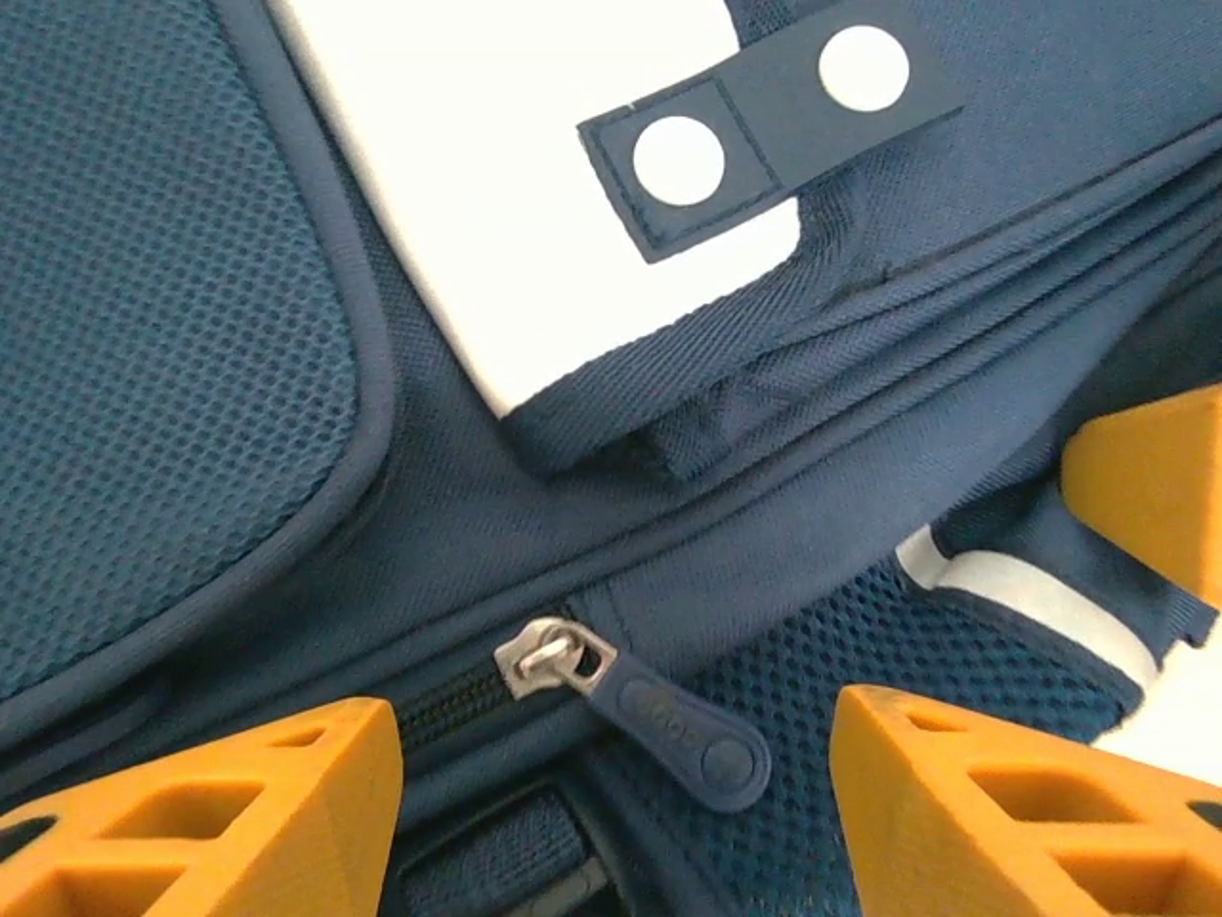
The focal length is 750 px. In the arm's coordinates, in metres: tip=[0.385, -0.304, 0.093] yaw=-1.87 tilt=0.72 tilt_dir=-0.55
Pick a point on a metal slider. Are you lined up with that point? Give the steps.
Metal slider: at (554, 660)
Going straight down, the gripper lands at: (594, 717)
Gap right in the picture ~ -0.006 m
Gap up in the picture ~ 0.008 m
Picture right, in the arm's axes = (cos(yaw), sin(yaw)) = (cos(-1.87), sin(-1.87)) = (-0.295, -0.956)
Picture up, in the arm's axes = (-sin(yaw), cos(yaw)) = (0.956, -0.295)
Move = gap right * picture right + gap up * picture up = -0.006 * (-0.295, -0.956) + 0.008 * (0.956, -0.295) = (0.009, 0.003) m
Target = tip + move = (0.385, -0.304) + (0.009, 0.003) = (0.394, -0.301) m
Distance to move = sqrt(0.009**2 + 0.003**2) = 0.009 m
Lined up (within 0.02 m)? 0.009 < 0.02, so yes
